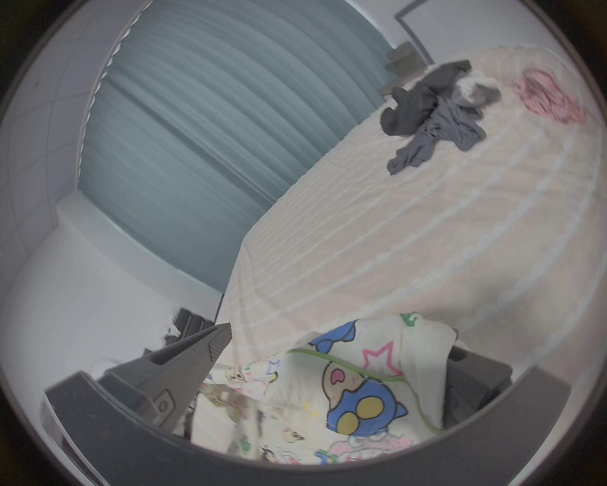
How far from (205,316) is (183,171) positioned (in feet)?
5.901

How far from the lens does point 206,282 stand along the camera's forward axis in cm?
211.8

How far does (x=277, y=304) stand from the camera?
0.432 meters

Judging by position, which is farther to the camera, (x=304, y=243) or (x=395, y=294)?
(x=304, y=243)

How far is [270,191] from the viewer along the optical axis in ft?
4.632

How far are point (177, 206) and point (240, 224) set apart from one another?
719 millimetres

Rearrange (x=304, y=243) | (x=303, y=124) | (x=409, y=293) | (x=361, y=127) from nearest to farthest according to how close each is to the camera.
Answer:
(x=409, y=293), (x=304, y=243), (x=361, y=127), (x=303, y=124)

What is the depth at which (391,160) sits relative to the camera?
0.366 metres

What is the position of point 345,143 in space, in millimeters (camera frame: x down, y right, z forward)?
(-552, 234, 814)

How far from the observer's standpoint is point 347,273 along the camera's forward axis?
314 mm

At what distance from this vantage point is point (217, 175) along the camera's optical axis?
1.279 metres

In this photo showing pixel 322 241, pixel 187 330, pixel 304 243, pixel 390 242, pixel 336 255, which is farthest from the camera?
pixel 187 330

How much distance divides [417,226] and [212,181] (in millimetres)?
1560

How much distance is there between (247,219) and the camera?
61.82 inches

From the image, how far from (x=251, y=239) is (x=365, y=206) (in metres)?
0.876

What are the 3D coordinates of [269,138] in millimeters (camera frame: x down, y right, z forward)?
(-822, -270, 1141)

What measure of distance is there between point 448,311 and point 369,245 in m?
0.188

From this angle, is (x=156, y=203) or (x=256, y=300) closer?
(x=256, y=300)

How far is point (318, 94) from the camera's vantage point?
0.960 metres

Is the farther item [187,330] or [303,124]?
[187,330]

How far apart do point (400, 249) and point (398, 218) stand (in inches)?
2.90

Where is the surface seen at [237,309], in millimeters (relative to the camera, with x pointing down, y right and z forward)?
(271, -269, 610)

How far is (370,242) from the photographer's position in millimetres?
313
